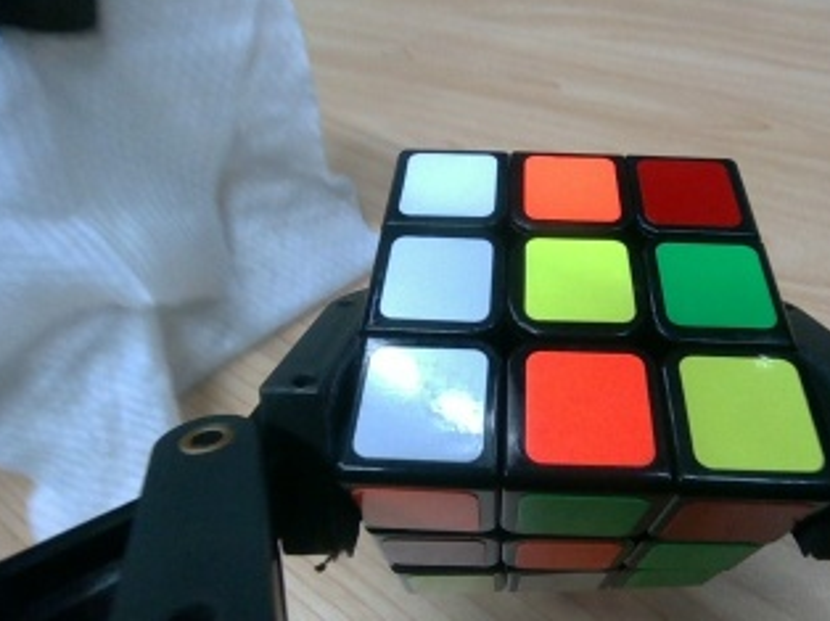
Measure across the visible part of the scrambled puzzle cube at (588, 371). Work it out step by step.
True span ≈ 5.0 cm
Edges: (358, 371), (799, 371)
Span in the image = 799 − 358 = 441 px
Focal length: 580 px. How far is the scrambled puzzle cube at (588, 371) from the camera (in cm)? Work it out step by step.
Depth = focal length × true span ÷ span in the image = 580 × 5.0 ÷ 441 = 6.6 cm
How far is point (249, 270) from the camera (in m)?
0.204
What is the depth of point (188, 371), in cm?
19.7
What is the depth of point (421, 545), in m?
0.076
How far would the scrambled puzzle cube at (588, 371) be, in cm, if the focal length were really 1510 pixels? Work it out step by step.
Depth = focal length × true span ÷ span in the image = 1510 × 5.0 ÷ 441 = 17.1 cm
